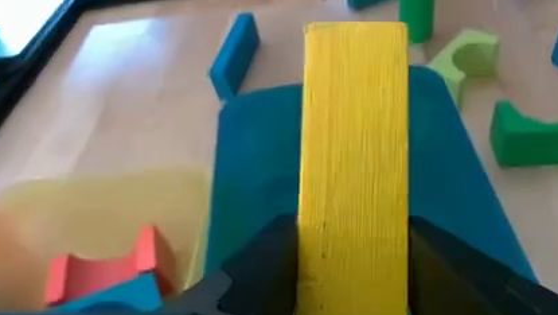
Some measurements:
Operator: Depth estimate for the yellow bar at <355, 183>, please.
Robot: That's 10cm.
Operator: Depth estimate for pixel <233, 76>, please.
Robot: That's 37cm.
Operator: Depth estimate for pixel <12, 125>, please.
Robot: That's 40cm.
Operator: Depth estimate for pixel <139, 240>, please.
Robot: That's 25cm.
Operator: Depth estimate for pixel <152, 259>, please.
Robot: That's 23cm.
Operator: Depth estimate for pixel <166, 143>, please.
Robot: That's 34cm.
